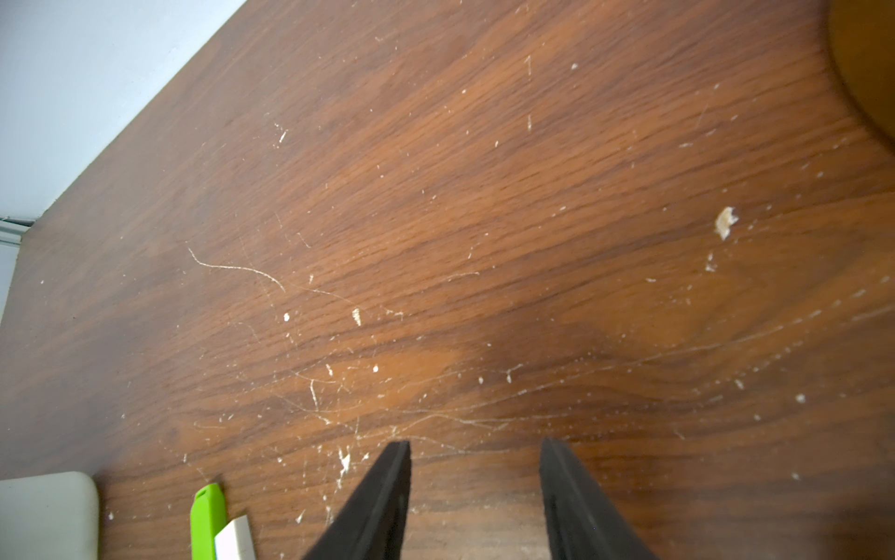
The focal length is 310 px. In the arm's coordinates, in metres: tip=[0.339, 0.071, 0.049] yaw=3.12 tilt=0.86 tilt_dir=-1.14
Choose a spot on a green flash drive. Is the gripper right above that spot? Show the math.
Green flash drive: at (209, 506)
Going straight down, the gripper lands at: (511, 445)
Gap right in the picture ≈ -0.181 m
Gap up in the picture ≈ -0.045 m
Picture right, in the arm's axes = (cos(yaw), sin(yaw)) = (cos(3.12), sin(3.12)) = (-1.000, 0.022)
Picture up, in the arm's axes = (-sin(yaw), cos(yaw)) = (-0.022, -1.000)
Move = gap right × picture right + gap up × picture up = -0.181 × (-1.000, 0.022) + (-0.045) × (-0.022, -1.000) = (0.182, 0.041) m
Goal = tip + move = (0.339, 0.071) + (0.182, 0.041) = (0.521, 0.112) m
Distance to move = √(0.182² + 0.041²) = 0.187 m
Lined up (within 0.02 m)? 0.187 ≥ 0.02, so no
